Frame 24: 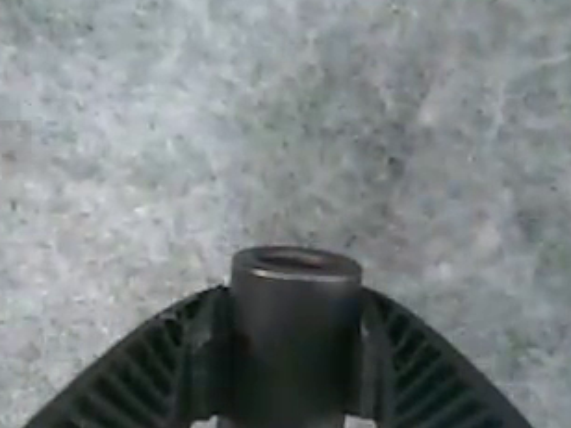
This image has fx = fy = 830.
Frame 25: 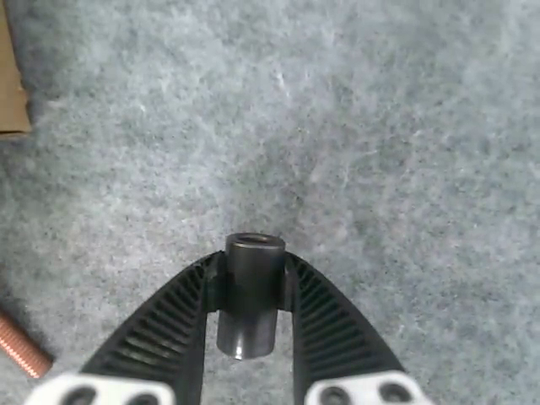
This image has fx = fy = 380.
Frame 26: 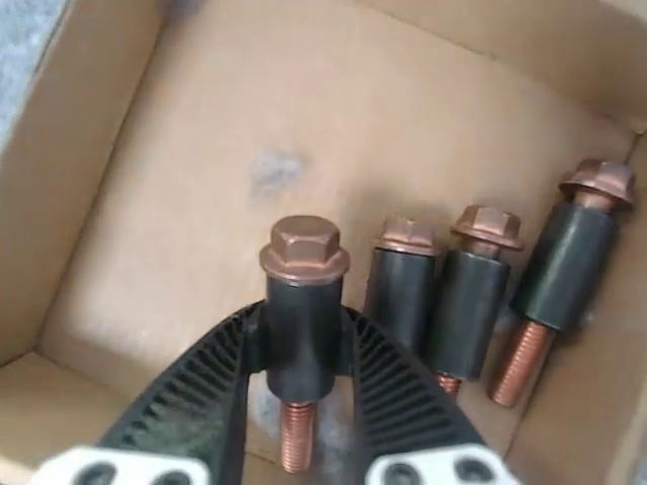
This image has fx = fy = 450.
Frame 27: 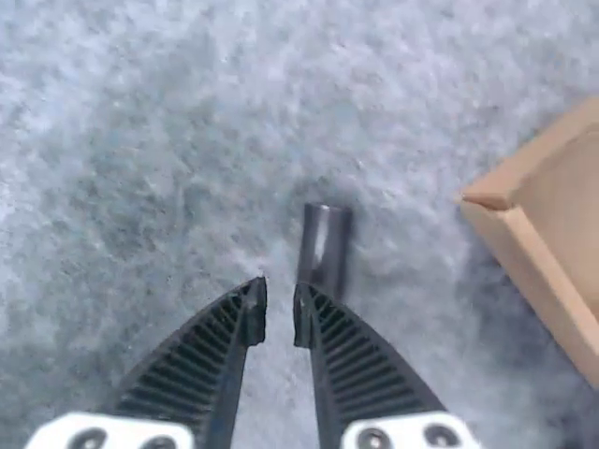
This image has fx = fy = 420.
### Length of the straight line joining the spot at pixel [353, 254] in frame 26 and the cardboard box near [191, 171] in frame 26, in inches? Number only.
2.4

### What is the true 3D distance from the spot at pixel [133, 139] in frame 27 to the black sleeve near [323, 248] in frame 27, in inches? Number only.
3.3

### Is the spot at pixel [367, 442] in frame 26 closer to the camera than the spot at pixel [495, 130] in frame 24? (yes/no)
yes

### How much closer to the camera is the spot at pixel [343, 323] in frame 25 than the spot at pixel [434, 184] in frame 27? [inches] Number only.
2.9

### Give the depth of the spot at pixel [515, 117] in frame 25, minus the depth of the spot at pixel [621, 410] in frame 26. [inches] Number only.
0.8

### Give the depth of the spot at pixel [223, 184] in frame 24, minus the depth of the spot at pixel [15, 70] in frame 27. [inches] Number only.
-0.8

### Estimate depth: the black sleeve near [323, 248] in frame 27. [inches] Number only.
6.4

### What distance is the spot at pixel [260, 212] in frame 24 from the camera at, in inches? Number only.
5.6

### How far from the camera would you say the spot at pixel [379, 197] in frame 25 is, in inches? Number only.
5.5

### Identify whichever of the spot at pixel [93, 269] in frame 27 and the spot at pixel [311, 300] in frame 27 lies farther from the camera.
spot at pixel [93, 269] in frame 27

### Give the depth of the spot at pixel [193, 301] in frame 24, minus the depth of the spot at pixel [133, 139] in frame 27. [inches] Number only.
-1.5

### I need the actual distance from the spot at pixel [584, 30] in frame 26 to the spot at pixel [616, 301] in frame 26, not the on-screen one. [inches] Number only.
3.0

